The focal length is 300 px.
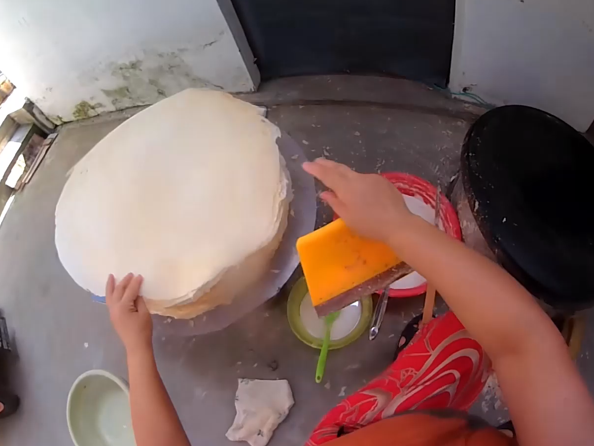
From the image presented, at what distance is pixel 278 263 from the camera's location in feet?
2.017

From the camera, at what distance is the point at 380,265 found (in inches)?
16.57

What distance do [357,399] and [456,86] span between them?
48.85 inches

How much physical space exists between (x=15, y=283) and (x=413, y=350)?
1867mm

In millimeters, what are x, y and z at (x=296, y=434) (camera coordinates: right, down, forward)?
(18, 571, 680)

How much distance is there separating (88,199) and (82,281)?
0.182 meters

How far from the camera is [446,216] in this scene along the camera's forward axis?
0.830m

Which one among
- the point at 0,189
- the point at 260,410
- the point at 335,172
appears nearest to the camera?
the point at 335,172

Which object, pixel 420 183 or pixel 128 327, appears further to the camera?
pixel 420 183

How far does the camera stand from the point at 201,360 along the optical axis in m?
0.831

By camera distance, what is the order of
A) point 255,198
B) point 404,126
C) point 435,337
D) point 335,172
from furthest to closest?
1. point 404,126
2. point 255,198
3. point 435,337
4. point 335,172

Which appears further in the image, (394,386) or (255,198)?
(255,198)

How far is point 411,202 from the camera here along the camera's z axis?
0.945 meters

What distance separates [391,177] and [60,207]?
916 millimetres

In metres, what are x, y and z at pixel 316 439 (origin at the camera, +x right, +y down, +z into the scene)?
(0.048, 0.379, 0.438)

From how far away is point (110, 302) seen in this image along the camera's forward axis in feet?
1.388

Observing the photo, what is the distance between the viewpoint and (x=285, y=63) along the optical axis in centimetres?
125.4

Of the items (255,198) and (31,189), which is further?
(31,189)

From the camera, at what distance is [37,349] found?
0.900m

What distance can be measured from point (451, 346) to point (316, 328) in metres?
0.513

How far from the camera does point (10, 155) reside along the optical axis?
1.479 metres

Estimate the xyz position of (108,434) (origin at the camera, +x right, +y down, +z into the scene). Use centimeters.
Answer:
(-57.8, 68.9, 65.4)

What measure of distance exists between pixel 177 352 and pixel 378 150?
99.4cm
